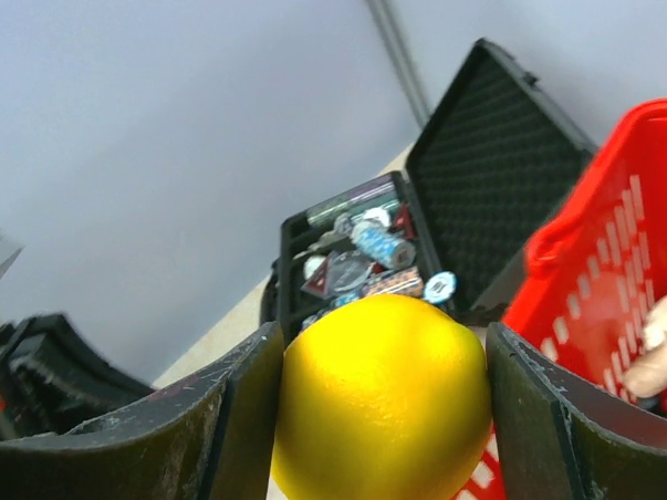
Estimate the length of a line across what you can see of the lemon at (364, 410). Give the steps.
True size ~ 5.6 cm
Edge pixels: (280, 401), (490, 425)
Apparent size = sqrt((490 - 280)**2 + (425 - 401)**2) = 211 px
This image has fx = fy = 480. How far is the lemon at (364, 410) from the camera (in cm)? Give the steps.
Depth = focal length * true size / apparent size = 480 * 5.6 / 211 = 12.7 cm
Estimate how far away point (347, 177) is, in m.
0.89
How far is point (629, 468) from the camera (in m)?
0.06
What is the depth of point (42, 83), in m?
0.56
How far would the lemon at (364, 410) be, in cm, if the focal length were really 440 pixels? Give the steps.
Depth = focal length * true size / apparent size = 440 * 5.6 / 211 = 11.7 cm
